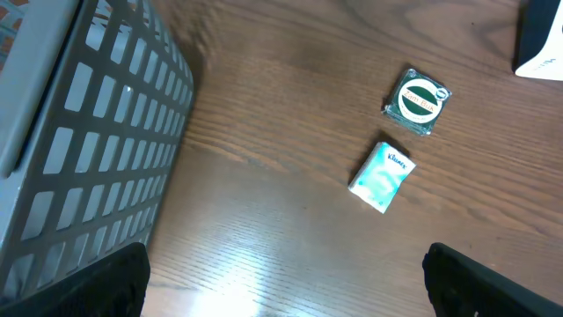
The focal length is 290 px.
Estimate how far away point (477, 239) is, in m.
0.374
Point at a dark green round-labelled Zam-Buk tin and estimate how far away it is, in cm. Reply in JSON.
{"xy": [420, 96], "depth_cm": 35.9}
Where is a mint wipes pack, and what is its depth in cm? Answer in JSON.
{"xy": [388, 166], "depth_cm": 34.8}
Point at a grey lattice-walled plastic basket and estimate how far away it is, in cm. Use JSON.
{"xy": [97, 80], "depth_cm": 16.9}
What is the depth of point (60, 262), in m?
0.182
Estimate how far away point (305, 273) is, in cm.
37.6
